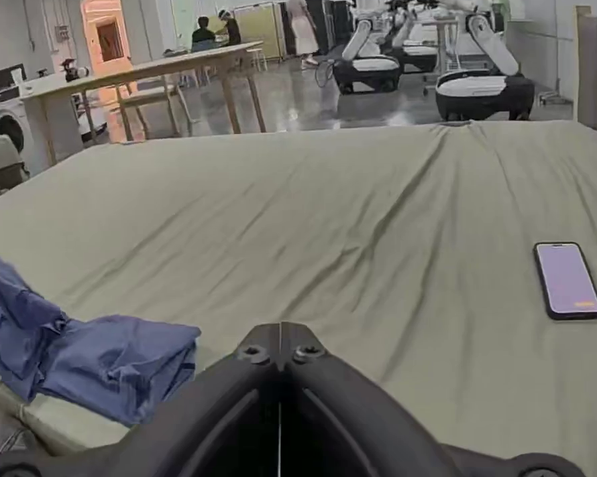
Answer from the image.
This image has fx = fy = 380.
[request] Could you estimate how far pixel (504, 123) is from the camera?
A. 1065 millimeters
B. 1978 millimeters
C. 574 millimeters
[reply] A
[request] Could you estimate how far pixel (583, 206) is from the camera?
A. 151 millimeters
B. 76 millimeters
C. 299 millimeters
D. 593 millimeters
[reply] D
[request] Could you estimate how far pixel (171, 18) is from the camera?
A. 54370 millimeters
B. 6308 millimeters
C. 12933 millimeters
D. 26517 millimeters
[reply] B
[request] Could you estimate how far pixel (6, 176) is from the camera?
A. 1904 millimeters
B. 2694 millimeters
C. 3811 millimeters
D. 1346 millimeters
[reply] A
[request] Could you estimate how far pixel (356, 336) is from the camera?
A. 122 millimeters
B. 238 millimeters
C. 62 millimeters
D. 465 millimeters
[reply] D
